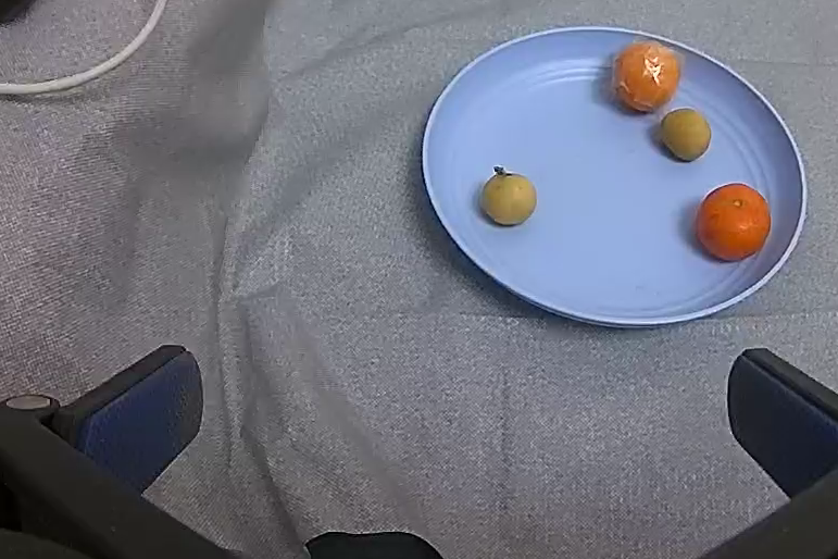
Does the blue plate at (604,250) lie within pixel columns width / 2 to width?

yes

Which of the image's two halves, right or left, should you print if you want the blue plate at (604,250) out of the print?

left

